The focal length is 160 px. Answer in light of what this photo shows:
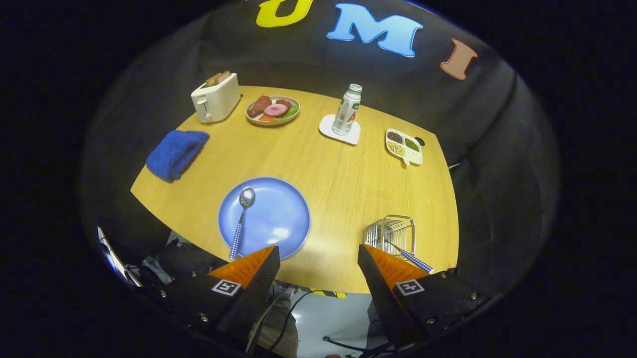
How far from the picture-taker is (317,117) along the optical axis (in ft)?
1.866

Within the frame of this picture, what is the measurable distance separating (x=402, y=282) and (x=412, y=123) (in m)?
0.827

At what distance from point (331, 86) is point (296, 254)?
30.20 inches

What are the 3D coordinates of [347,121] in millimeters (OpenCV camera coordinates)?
(75, -224, 458)

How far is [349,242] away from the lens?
341mm

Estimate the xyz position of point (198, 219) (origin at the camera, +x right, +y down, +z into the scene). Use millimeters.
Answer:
(-302, 93, 305)

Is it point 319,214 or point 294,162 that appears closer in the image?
point 319,214

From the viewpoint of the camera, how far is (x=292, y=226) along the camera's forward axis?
330 mm

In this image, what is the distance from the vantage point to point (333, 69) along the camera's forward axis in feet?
1.758

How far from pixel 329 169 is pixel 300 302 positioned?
3.802 feet

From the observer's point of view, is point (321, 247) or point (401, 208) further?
point (401, 208)

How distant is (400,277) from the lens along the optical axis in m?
0.082

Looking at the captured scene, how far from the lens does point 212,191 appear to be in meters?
0.350

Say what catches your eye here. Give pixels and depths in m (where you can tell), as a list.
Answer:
- white coaster (342, 138): 0.505 m
- wooden table (328, 179): 0.420 m
- blue plate (271, 216): 0.337 m
- wire cutlery holder (393, 232)

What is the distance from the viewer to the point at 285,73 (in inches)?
23.55

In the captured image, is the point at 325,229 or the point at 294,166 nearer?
the point at 325,229

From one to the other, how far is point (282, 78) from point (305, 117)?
0.359 m

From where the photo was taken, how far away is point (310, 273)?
0.962ft
